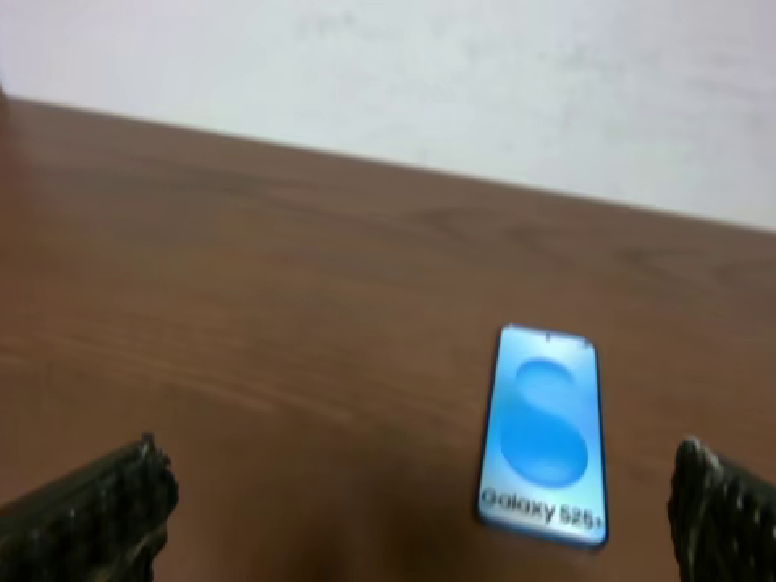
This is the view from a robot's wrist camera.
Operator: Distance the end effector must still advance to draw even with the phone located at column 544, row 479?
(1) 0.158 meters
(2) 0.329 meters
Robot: (1)
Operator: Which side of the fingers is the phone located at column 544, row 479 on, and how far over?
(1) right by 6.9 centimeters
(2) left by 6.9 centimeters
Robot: (1)
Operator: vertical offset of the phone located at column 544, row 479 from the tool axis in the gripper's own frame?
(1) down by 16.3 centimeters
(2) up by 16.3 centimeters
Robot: (1)
